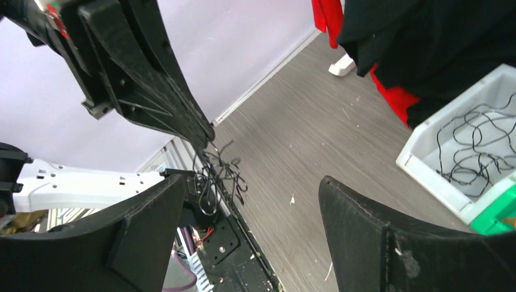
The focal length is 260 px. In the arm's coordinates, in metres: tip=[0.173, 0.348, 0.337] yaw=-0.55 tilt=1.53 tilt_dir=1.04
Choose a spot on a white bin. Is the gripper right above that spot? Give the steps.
White bin: pixel (491, 90)
Going straight down, the gripper lands at: (357, 281)
Gap right in the picture ≈ 0.242 m
Gap up in the picture ≈ 0.202 m
Picture right, in the arm's axes = (cos(yaw), sin(yaw)) = (cos(-0.55), sin(-0.55)) = (0.853, -0.523)
Picture up, in the arm's axes = (-sin(yaw), cos(yaw)) = (0.523, 0.853)
Move = gap right * picture right + gap up * picture up = 0.242 * (0.853, -0.523) + 0.202 * (0.523, 0.853) = (0.312, 0.046) m
Target = tip + move = (0.173, 0.348) + (0.312, 0.046) = (0.485, 0.394) m
Distance to move = sqrt(0.312^2 + 0.046^2) = 0.315 m
Lined up (within 0.02 m)? 0.315 >= 0.02, so no
